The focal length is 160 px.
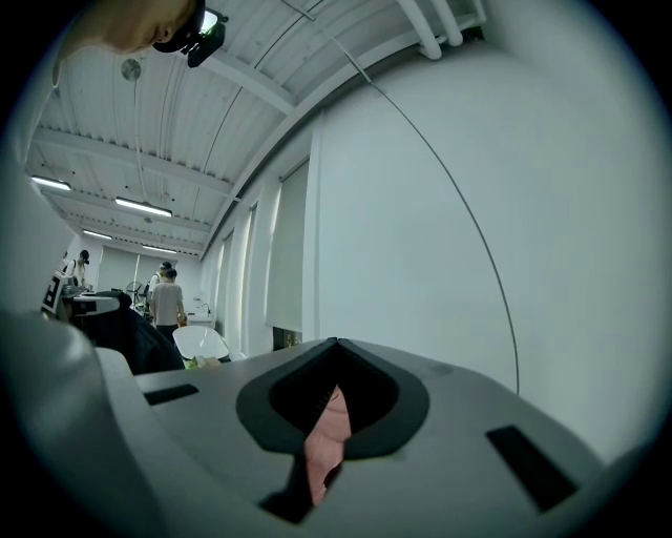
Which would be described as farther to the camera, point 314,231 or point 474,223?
point 314,231

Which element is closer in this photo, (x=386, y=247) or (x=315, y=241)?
(x=386, y=247)

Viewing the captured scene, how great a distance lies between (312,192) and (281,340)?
1408 millimetres

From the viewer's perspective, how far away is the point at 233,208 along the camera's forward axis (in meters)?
2.62

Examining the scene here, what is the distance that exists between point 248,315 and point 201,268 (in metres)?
5.74

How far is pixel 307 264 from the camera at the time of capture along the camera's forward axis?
2.728ft

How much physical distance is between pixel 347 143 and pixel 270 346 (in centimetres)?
177.3

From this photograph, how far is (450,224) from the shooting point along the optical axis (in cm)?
42.5

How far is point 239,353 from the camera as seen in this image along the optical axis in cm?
183.7

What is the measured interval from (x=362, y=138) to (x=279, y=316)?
1464mm

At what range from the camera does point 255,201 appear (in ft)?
7.07

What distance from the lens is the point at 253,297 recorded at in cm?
134.6

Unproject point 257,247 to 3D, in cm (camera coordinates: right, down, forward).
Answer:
(-78.4, -17.3, 144.6)

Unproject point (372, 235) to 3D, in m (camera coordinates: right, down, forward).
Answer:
(0.135, -0.116, 0.615)

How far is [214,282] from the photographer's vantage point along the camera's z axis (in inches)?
128.31

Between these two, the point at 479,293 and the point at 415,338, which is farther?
the point at 415,338

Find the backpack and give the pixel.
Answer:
(126, 334)

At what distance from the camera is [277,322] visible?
135.0cm
